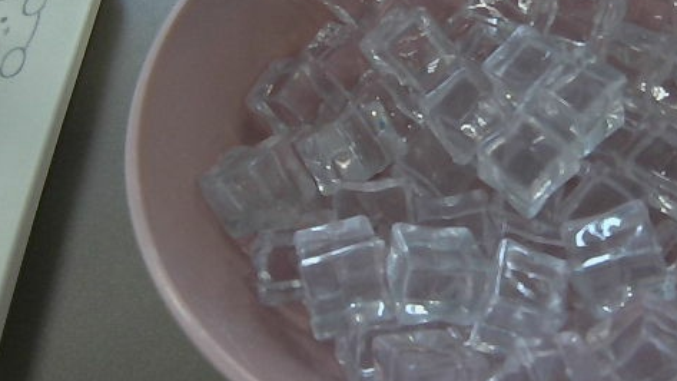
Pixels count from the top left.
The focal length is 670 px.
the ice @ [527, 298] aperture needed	2.1 centimetres.
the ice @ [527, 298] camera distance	17.7 centimetres.
